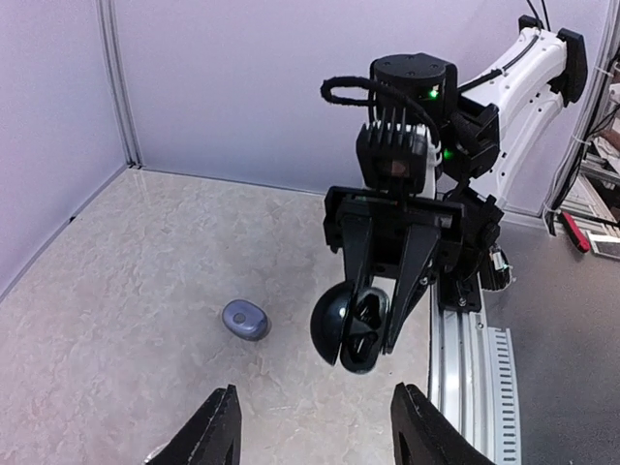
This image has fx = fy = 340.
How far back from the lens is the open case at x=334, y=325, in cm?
16.8 centimetres, roughly.

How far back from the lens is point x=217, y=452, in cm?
7.2 centimetres, roughly.

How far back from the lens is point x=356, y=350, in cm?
17.3 centimetres, roughly.

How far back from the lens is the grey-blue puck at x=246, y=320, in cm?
42.7 centimetres, roughly.

